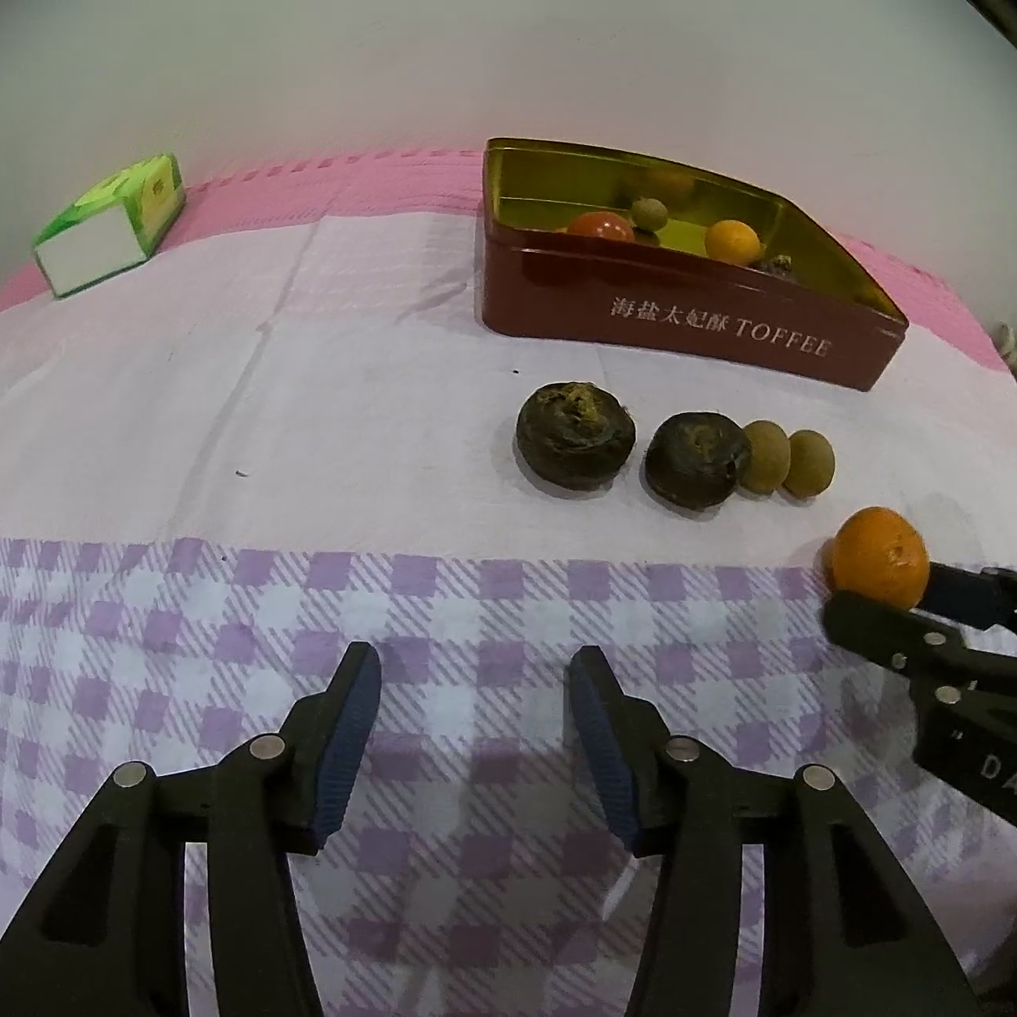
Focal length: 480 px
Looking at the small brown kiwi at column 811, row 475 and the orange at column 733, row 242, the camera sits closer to the small brown kiwi.
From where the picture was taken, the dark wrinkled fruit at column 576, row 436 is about 6 in away.
